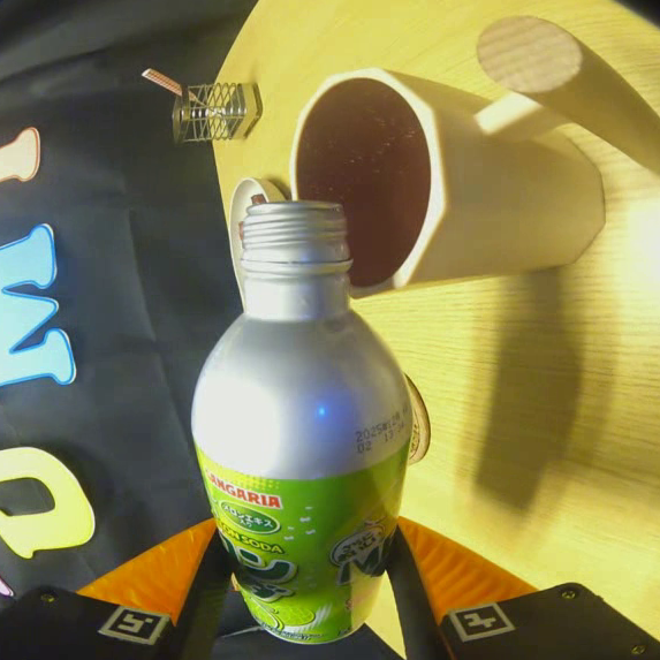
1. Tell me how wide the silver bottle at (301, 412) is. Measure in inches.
2.2 in.
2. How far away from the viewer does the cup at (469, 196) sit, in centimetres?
8.4 cm.
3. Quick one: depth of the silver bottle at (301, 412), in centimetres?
8.2 cm.
